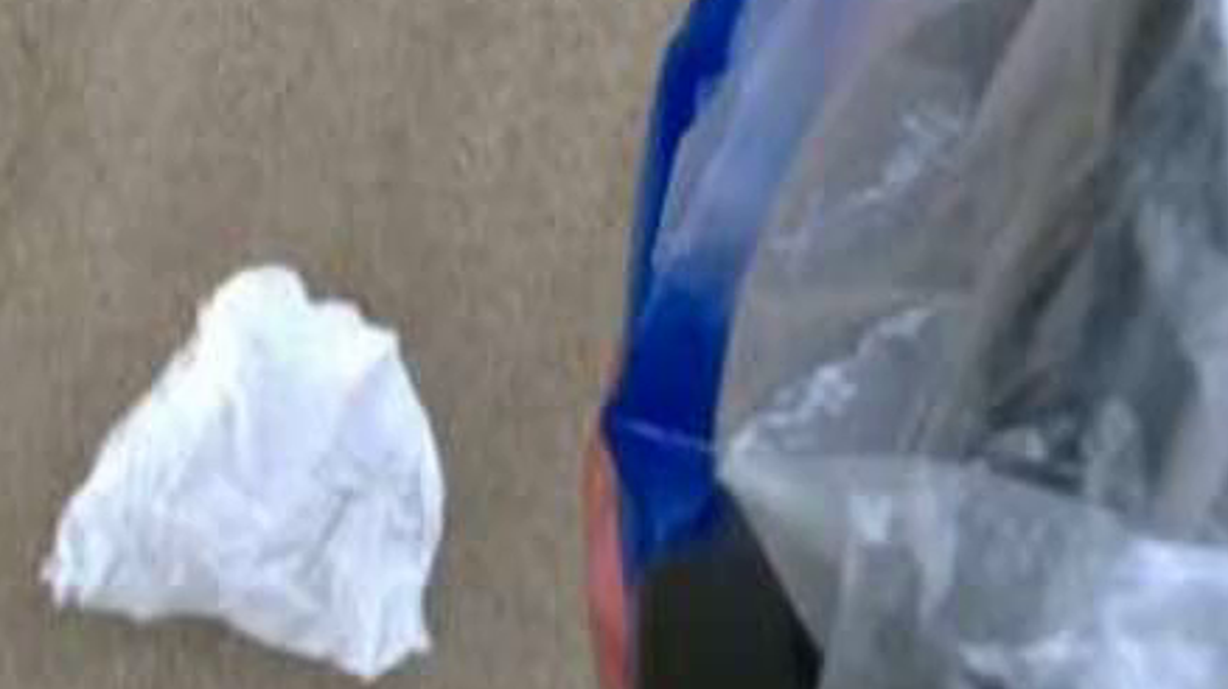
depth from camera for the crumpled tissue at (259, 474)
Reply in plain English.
396 millimeters or so.
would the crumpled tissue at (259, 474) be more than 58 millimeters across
Yes.
